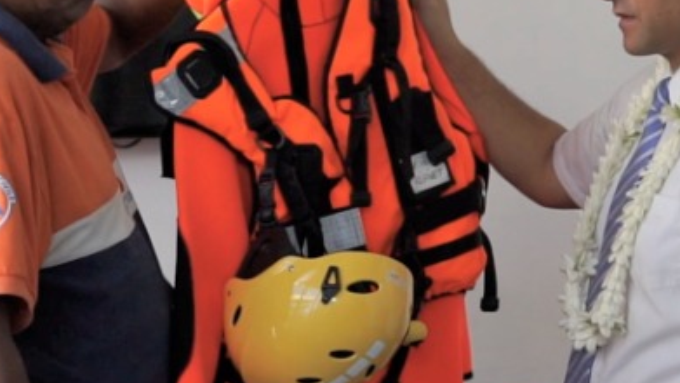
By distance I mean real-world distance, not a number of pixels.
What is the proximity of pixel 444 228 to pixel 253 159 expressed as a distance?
0.90 ft

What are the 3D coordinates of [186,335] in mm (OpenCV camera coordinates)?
(-182, 171, 1885)

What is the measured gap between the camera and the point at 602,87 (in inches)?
134

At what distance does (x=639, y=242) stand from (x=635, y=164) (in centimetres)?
12

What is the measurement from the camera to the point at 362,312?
186 cm

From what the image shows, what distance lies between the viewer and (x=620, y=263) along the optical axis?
189 cm

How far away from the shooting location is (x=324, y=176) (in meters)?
1.95

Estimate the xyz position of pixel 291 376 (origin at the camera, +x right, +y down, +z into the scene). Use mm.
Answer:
(-58, 220, 1885)

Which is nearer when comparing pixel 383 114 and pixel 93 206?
pixel 93 206

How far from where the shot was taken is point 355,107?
200 centimetres

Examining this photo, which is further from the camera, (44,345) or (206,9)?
(206,9)

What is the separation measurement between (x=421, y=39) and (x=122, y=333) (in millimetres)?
659

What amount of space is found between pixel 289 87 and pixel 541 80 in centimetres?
144

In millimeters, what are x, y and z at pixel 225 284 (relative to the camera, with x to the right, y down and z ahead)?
(-139, 112, 1920)

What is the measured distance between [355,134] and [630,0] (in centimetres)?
36

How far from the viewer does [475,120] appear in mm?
2193

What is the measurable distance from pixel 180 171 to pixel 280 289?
198 millimetres

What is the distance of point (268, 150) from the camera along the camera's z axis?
1.93 m

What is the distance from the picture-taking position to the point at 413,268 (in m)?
2.02

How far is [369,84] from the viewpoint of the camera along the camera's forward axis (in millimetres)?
2024

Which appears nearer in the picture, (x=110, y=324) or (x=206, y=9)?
(x=110, y=324)
